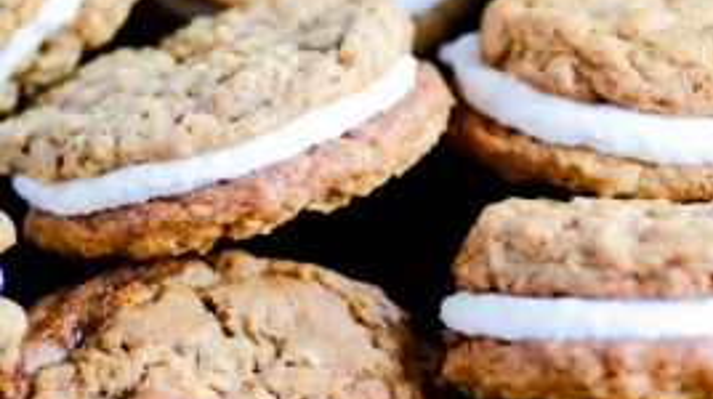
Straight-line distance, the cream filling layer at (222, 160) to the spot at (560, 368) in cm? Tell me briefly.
Roughly 6.7 cm.
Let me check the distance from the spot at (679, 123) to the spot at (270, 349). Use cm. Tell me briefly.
I get 8.2 cm.
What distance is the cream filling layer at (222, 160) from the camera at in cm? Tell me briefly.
It's 40.3 cm away.
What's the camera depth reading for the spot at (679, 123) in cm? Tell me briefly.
Its depth is about 41.5 cm.
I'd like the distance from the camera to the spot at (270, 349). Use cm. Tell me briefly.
Roughly 43.2 cm.
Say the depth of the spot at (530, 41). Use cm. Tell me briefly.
I'd estimate 42.9 cm.
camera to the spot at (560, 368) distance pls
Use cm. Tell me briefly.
Approximately 38.3 cm.
